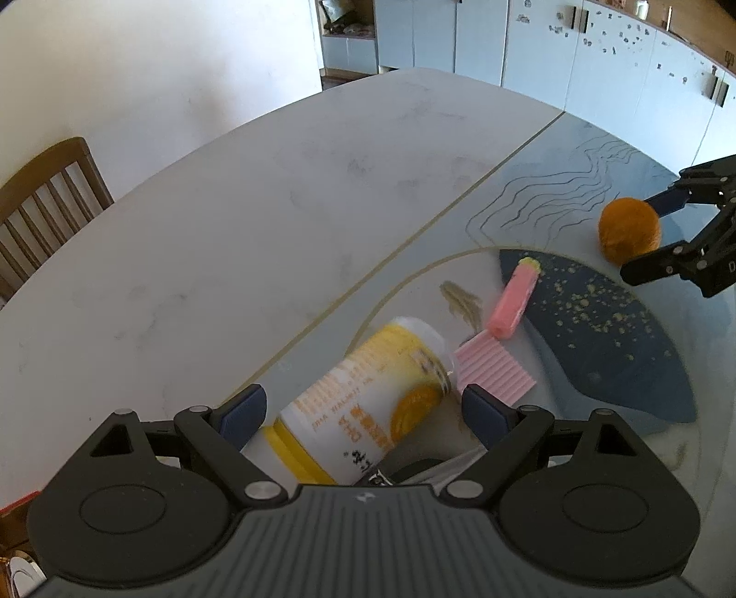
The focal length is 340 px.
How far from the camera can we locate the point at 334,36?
2104mm

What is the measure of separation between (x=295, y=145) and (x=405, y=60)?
7.462 feet

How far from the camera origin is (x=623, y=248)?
191 mm

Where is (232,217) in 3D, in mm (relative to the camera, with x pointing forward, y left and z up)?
(266, 109, 74)

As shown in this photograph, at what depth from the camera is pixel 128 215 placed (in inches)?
11.32

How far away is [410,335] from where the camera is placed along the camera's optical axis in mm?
145

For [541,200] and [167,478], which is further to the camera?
[541,200]

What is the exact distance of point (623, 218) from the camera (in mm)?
187

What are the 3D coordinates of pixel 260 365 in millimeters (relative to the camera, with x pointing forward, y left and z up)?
(189, 59, -33)

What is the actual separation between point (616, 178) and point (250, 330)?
38.9 cm

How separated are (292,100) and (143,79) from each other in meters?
0.563

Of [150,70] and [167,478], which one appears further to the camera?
[150,70]

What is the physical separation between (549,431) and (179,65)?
110.0 cm

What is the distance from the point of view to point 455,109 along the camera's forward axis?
1.206 ft

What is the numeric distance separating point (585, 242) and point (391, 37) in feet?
8.007

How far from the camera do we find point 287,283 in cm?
22.1

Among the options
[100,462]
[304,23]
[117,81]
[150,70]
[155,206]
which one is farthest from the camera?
[304,23]

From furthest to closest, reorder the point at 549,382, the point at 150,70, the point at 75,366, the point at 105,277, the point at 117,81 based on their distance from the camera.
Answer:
the point at 150,70, the point at 117,81, the point at 105,277, the point at 75,366, the point at 549,382

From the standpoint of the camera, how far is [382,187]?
27.5cm

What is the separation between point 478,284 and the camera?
212 mm

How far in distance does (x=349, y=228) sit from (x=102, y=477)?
22.2 cm

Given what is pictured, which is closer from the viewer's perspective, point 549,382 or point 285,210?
point 549,382

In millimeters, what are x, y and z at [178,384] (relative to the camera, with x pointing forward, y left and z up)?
(183, 112, -47)
